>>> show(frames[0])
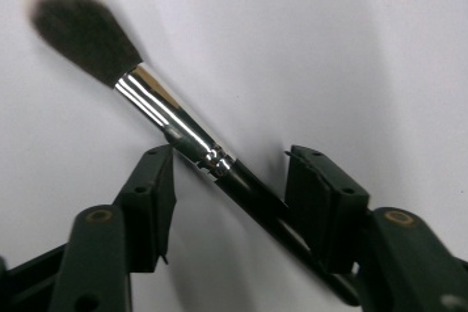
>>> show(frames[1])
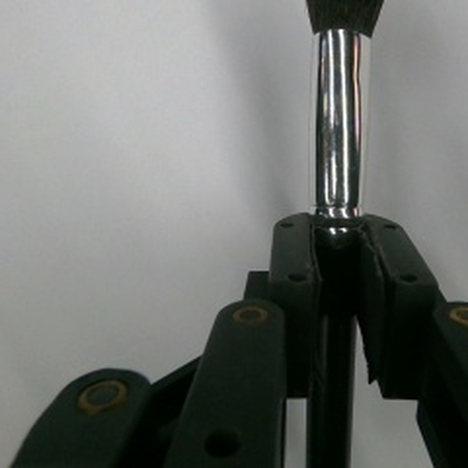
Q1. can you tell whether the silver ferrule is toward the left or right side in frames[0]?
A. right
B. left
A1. B. left

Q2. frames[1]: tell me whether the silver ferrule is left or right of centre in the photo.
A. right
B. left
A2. A. right

